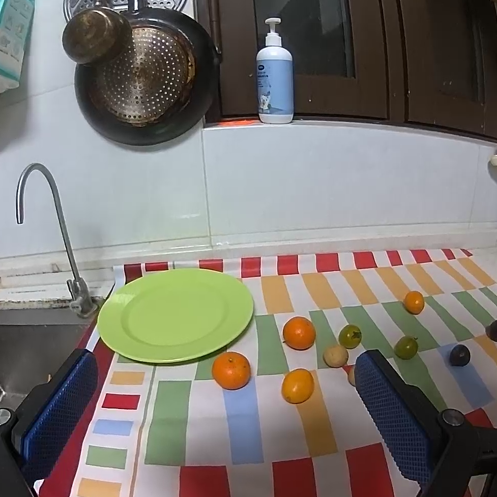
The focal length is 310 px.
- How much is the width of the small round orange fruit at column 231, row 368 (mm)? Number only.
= 40
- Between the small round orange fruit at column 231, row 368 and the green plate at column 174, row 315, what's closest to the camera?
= small round orange fruit
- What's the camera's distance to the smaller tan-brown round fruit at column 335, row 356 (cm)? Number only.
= 32.1
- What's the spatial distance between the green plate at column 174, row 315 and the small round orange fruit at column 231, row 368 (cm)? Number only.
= 15.4
